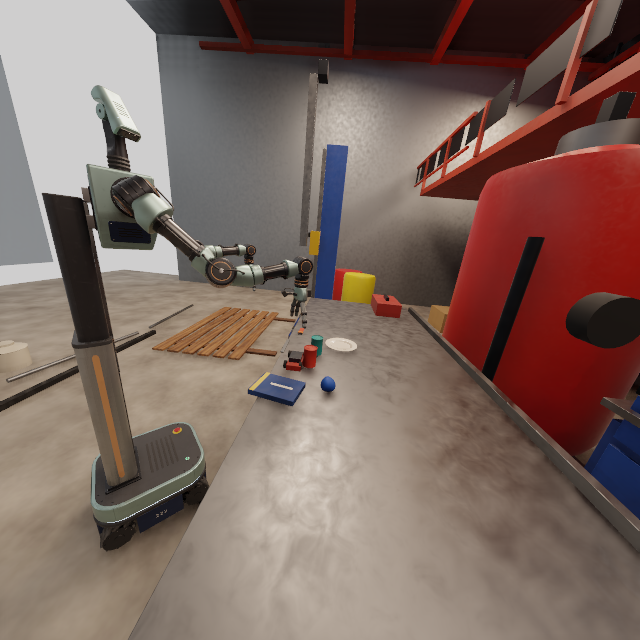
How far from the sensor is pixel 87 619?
0.890 metres

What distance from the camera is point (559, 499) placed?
23.69 inches

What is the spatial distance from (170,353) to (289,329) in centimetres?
165.1

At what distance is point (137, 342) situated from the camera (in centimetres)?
295.3

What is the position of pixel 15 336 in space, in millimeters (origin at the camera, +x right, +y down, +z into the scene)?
(-3594, 195, 2840)

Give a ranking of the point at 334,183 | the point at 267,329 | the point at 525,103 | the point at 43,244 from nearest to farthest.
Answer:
1. the point at 334,183
2. the point at 267,329
3. the point at 525,103
4. the point at 43,244

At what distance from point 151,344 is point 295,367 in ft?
8.958

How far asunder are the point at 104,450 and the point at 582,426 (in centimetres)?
233.0

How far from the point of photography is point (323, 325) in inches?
65.49

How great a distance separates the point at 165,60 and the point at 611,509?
842.7cm

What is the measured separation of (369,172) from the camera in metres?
5.414

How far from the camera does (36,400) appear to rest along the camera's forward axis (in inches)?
74.96

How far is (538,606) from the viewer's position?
0.412 meters

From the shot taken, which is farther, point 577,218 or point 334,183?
point 334,183

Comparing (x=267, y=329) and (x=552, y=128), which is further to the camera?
(x=267, y=329)

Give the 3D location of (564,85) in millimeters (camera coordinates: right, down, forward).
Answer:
(1780, -1707, 1752)

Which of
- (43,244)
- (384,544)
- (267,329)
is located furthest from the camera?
(43,244)

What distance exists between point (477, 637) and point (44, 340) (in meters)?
4.244

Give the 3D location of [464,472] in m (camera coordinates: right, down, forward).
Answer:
(0.391, 0.413, 0.651)

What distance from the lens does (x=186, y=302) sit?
4.719 m

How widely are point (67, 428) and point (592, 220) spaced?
10.638 ft

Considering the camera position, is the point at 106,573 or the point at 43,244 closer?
the point at 106,573

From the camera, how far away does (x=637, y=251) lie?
3.322 feet
